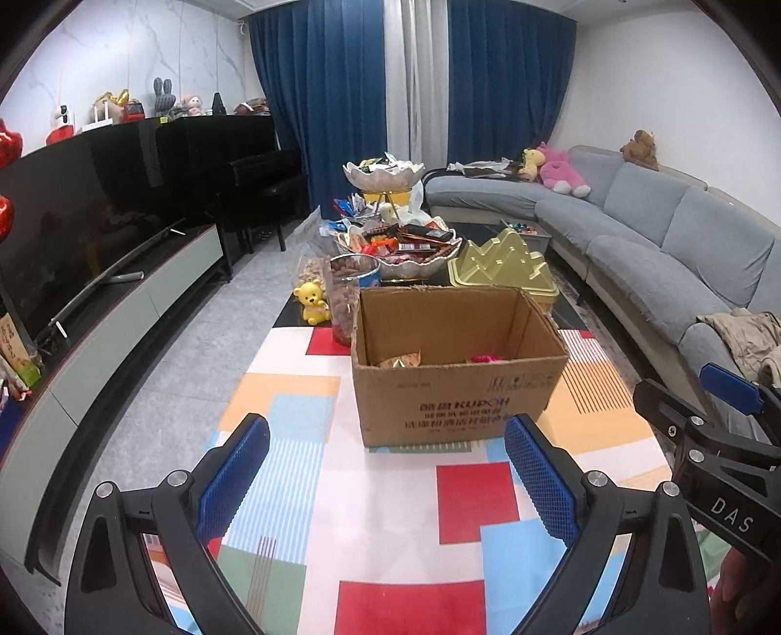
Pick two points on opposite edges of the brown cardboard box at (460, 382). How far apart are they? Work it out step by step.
Physical size ~ 20.3 cm
Opposite edges: (456, 288), (464, 440)
Apparent size = sqrt((464 - 456)**2 + (440 - 288)**2) = 152 px
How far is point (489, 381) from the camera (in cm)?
29.3
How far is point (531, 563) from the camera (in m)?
0.23
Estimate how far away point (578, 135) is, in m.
2.04
